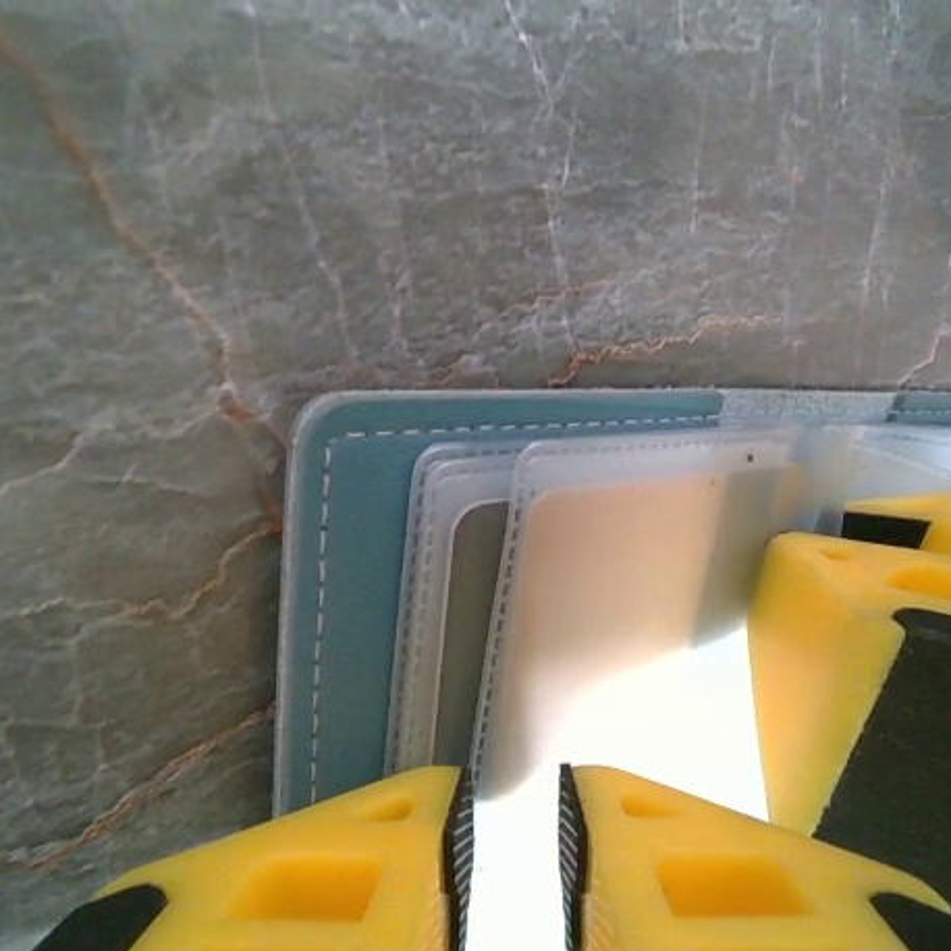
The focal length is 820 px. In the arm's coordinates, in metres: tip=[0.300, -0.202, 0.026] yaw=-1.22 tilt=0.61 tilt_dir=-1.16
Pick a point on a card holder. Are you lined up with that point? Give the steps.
Card holder: at (318, 623)
Going straight down, the gripper lands at: (468, 753)
Error right in the picture ≈ -0.016 m
Error up in the picture ≈ 0.024 m
Picture right, in the arm's axes = (cos(yaw), sin(yaw)) = (cos(-1.22), sin(-1.22)) = (0.344, -0.939)
Picture up, in the arm's axes = (-sin(yaw), cos(yaw)) = (0.939, 0.344)
Move = error right * picture right + error up * picture up = -0.016 * (0.344, -0.939) + 0.024 * (0.939, 0.344) = (0.017, 0.023) m
Target = tip + move = (0.300, -0.202) + (0.017, 0.023) = (0.317, -0.179) m
Distance to move = sqrt(0.017^2 + 0.023^2) = 0.029 m
Lined up (within 0.02 m)? 0.029 >= 0.02, so no
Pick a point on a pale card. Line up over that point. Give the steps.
Pale card: at (638, 603)
Going straight down, the gripper lands at: (468, 753)
Error right in the picture ≈ 0.027 m
Error up in the picture ≈ 0.013 m
Picture right, in the arm's axes = (cos(yaw), sin(yaw)) = (cos(-1.22), sin(-1.22)) = (0.344, -0.939)
Picture up, in the arm's axes = (-sin(yaw), cos(yaw)) = (0.939, 0.344)
Move = error right * picture right + error up * picture up = 0.027 * (0.344, -0.939) + 0.013 * (0.939, 0.344) = (0.021, -0.021) m
Target = tip + move = (0.300, -0.202) + (0.021, -0.021) = (0.321, -0.223) m
Distance to move = sqrt(0.021^2 + (-0.021)^2) = 0.030 m
Lined up to begin with (within 0.02 m)? 0.030 >= 0.02, so no
